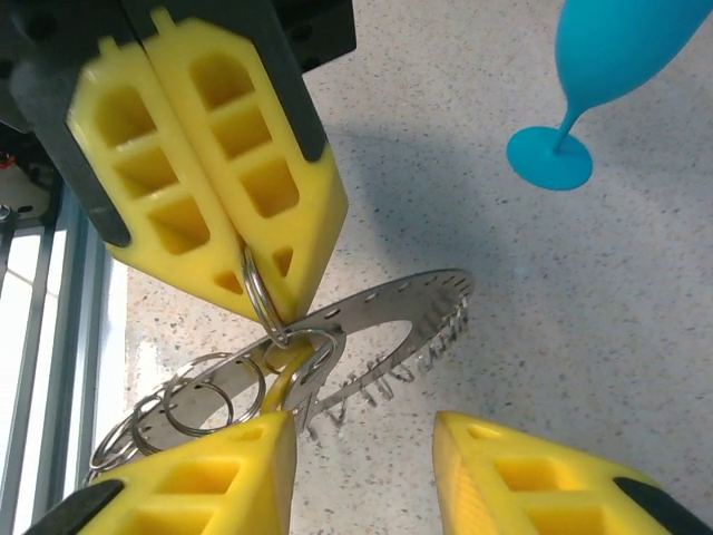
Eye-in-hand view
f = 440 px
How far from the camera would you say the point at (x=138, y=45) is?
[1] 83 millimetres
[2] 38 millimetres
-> [1] 83 millimetres
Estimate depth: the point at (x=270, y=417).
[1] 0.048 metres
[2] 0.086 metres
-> [2] 0.086 metres
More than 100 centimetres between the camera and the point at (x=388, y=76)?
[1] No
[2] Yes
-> [1] No
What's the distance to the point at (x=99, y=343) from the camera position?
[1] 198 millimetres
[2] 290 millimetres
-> [2] 290 millimetres
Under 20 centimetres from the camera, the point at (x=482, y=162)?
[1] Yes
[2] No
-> [2] No
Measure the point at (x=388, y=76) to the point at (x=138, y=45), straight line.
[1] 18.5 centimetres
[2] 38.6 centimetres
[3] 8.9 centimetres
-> [2] 38.6 centimetres
